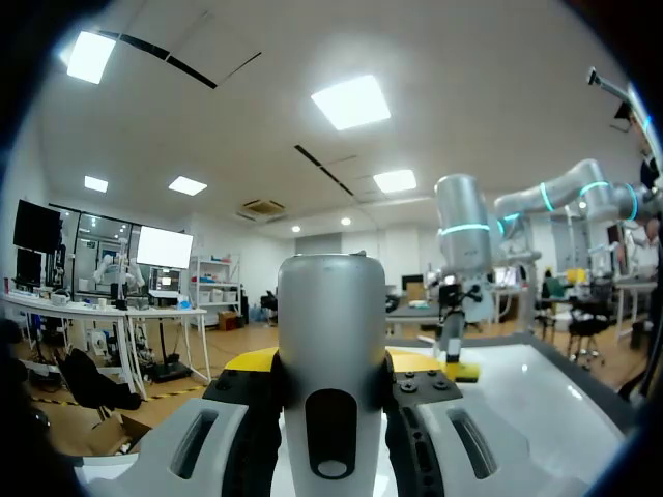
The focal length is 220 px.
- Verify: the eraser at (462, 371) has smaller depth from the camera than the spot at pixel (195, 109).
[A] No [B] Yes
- B
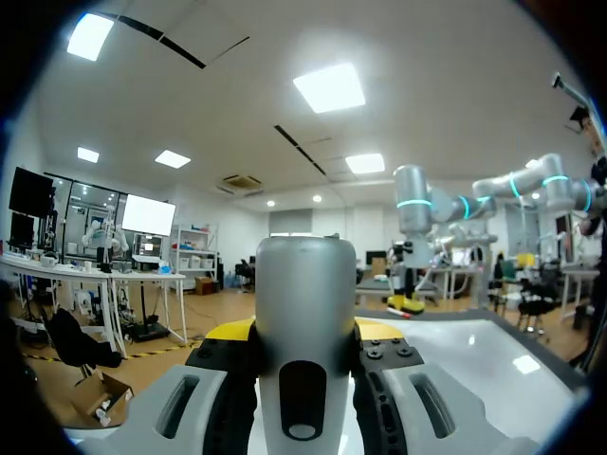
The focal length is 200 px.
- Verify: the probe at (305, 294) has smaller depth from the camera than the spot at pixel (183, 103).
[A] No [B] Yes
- B
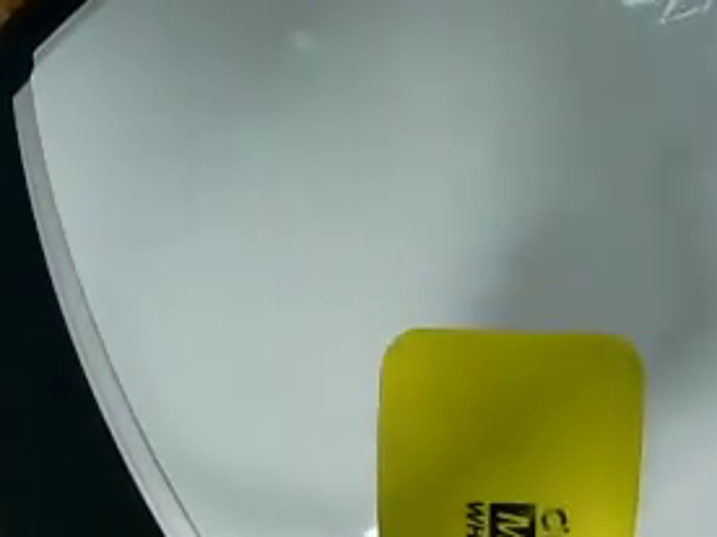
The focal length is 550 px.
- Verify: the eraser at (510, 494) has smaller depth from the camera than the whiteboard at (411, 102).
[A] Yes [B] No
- A
